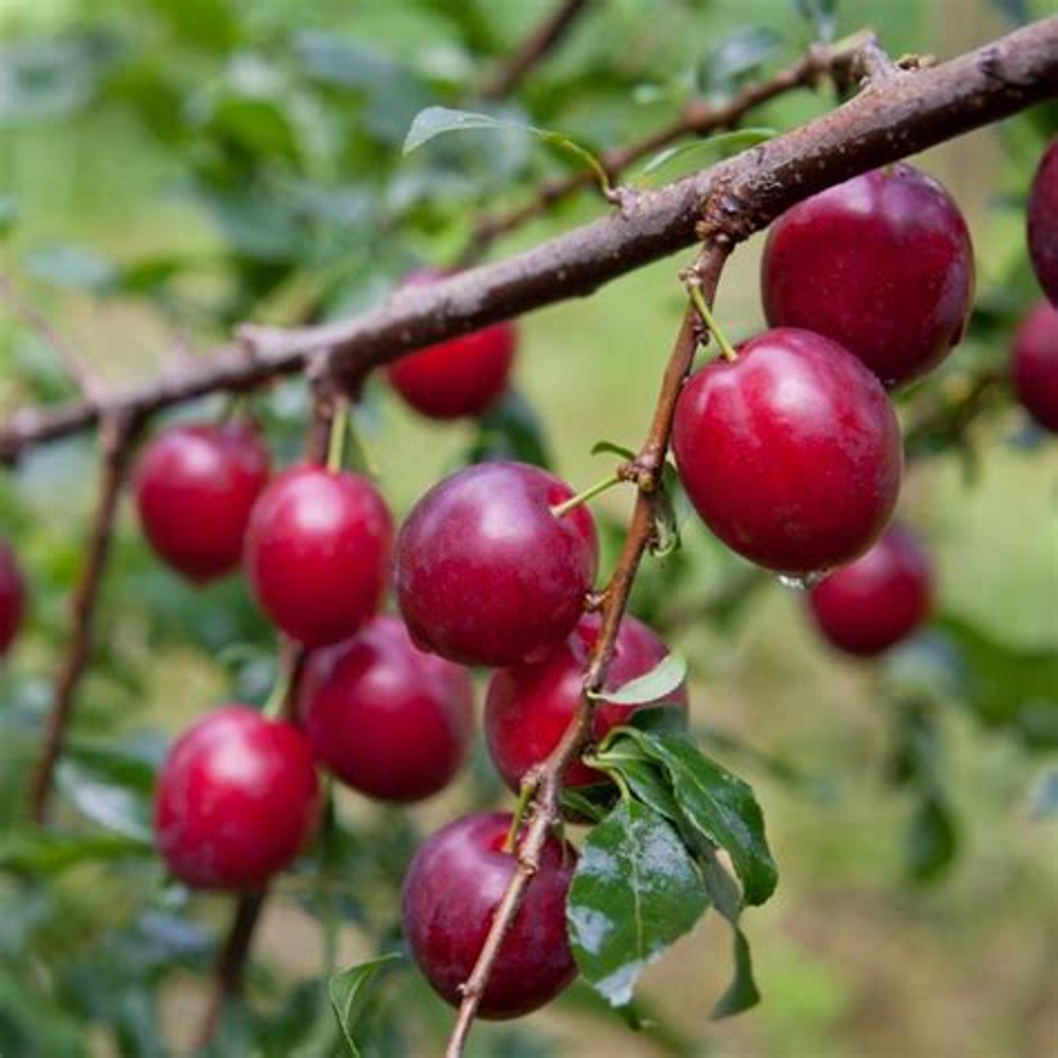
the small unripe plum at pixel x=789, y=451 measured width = 30 mm
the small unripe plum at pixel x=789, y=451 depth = 309 mm
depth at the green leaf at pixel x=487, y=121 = 331 mm
